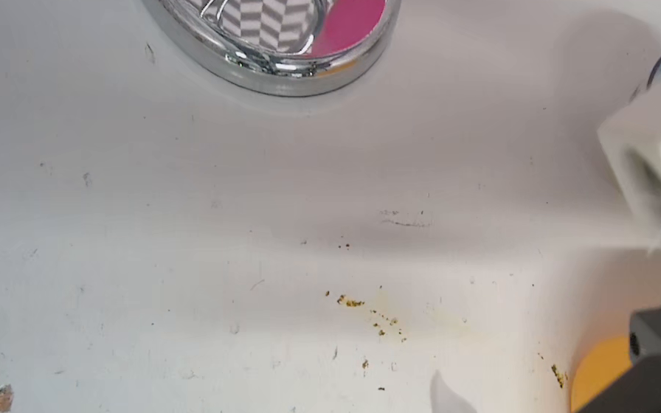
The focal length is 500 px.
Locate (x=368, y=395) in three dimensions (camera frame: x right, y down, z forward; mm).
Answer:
(23, 100, 274)

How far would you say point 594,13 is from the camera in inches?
15.00

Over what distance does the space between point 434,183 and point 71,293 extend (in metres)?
0.205

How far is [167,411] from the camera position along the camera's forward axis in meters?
0.249

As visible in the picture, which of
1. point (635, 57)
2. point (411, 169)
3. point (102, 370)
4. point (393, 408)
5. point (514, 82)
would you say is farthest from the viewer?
point (635, 57)

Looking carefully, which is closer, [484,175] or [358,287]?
[358,287]

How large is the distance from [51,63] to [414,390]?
9.81 inches

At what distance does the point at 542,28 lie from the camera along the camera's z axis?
36.2 centimetres

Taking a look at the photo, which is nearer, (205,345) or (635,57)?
(205,345)

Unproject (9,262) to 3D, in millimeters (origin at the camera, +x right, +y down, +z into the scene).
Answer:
(-143, 25, 246)

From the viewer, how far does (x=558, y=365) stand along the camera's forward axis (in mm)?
309

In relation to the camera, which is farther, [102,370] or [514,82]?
[514,82]

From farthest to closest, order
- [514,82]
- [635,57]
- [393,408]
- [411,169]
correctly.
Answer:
[635,57]
[514,82]
[411,169]
[393,408]

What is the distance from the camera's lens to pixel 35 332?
243 millimetres

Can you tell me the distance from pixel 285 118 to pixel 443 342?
156 millimetres

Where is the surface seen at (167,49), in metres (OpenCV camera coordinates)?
(-0.085, -0.078, 0.285)

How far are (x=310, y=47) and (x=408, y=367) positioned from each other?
18.2 cm

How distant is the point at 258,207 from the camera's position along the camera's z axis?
28.0 cm

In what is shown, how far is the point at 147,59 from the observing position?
0.281 m

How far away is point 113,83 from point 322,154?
0.368 ft

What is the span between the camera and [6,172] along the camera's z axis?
25.3 cm

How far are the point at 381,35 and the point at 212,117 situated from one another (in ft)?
0.366

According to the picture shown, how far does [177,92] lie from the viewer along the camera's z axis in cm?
28.1
